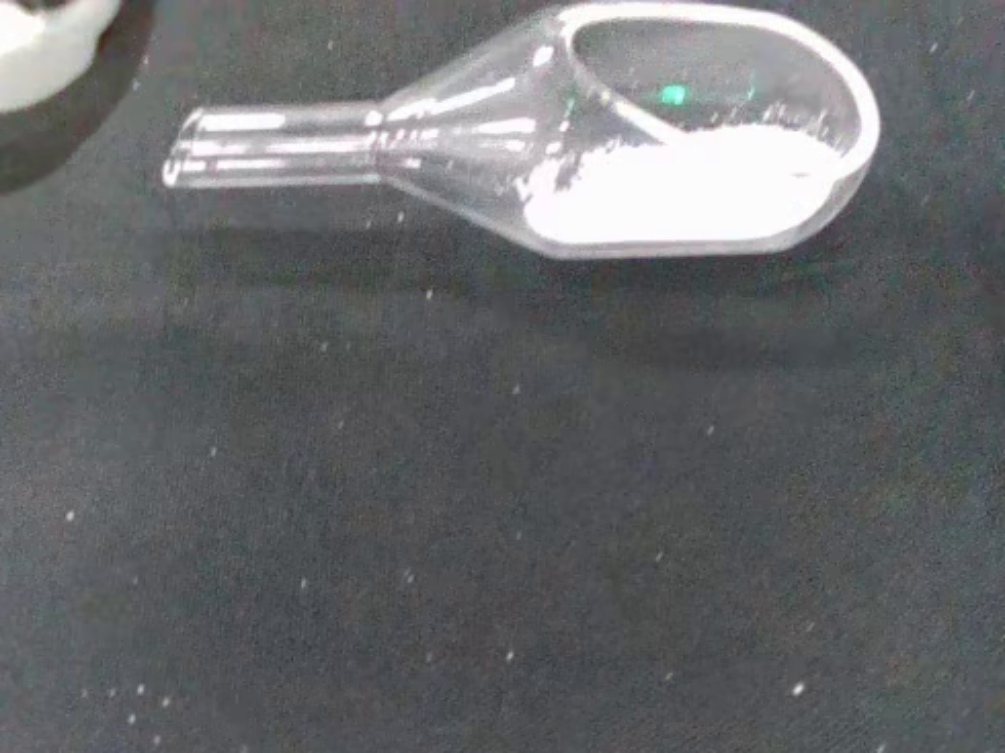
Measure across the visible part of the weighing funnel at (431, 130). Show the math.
True span ≈ 10.4 cm
Edge pixels: (179, 130), (880, 130)
Span in pixels = 880 − 179 = 701 px
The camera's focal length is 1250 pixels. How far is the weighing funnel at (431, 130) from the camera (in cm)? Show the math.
Depth = focal length × true span / span in pixels = 1250 × 10.4 / 701 = 18.5 cm
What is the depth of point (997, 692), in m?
0.152
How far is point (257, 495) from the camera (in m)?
0.177
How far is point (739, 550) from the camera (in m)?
0.165
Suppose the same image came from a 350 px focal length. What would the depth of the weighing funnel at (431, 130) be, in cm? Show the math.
Depth = focal length × true span / span in pixels = 350 × 10.4 / 701 = 5.2 cm
